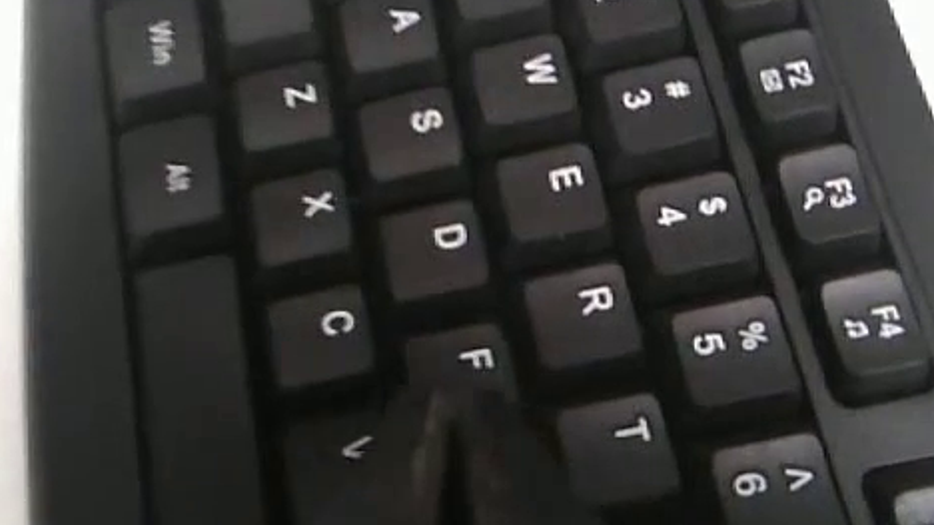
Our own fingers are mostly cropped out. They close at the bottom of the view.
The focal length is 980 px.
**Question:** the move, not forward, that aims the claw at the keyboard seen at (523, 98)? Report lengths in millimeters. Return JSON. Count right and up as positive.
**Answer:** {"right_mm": 12, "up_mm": 41}

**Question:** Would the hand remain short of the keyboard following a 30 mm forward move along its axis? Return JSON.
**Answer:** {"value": true}

